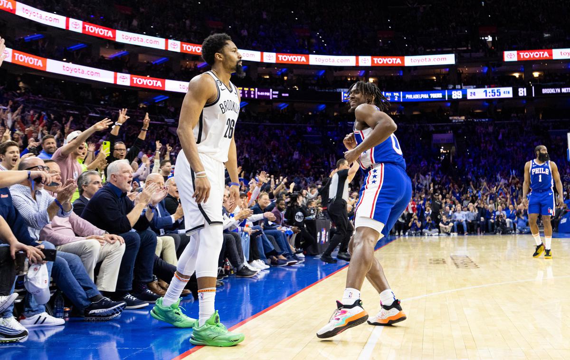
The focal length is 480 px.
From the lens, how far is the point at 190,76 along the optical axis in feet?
93.7

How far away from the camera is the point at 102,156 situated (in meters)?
6.23

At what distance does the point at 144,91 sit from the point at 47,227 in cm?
2660

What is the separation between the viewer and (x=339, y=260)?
31.3ft

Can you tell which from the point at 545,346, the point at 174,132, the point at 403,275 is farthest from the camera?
the point at 174,132

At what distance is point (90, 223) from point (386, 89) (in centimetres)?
2895

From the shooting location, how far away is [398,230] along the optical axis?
19.4 meters

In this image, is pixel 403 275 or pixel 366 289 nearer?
pixel 366 289

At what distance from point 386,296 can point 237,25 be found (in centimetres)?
3080

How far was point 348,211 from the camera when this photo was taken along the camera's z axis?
1238cm

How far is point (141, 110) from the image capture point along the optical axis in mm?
26750

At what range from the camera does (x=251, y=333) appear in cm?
347

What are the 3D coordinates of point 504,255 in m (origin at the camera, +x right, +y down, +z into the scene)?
(4.29, 1.48, 9.45)

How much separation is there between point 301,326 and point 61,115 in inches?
815

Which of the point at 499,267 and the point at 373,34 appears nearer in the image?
the point at 499,267

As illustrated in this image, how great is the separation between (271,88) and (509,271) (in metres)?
24.4

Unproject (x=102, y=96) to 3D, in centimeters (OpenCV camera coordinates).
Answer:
(-974, -445, 2577)

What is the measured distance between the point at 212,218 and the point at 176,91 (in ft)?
83.2

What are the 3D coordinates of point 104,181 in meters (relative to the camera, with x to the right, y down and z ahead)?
(-2.67, 0.02, 7.14)

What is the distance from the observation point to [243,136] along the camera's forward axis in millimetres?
29047

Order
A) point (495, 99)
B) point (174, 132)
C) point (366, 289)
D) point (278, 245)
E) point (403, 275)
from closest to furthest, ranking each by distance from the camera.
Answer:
point (366, 289) → point (403, 275) → point (278, 245) → point (174, 132) → point (495, 99)

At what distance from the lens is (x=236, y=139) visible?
93.5 ft

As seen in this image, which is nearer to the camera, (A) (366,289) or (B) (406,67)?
(A) (366,289)
